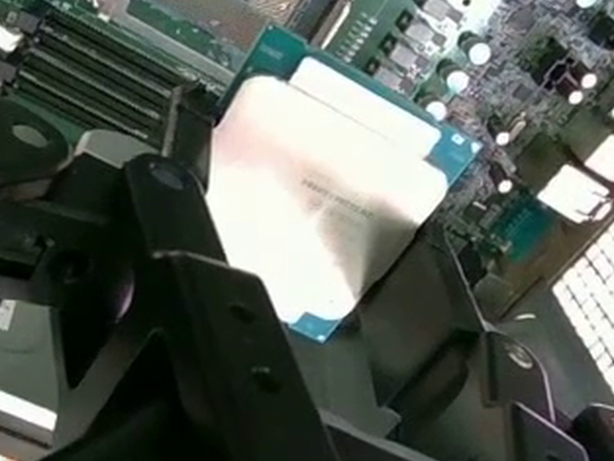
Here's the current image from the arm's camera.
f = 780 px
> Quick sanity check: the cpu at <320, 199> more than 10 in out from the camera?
No
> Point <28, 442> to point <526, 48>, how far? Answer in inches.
Looks like 8.8 in.
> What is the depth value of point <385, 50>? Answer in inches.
Estimated at 11.4 in.
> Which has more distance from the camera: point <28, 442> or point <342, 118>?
Farther: point <28, 442>
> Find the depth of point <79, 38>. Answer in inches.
Its depth is about 10.9 in.
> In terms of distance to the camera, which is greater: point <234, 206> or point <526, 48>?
My answer is point <526, 48>.
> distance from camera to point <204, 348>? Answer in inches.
It's about 3.2 in away.
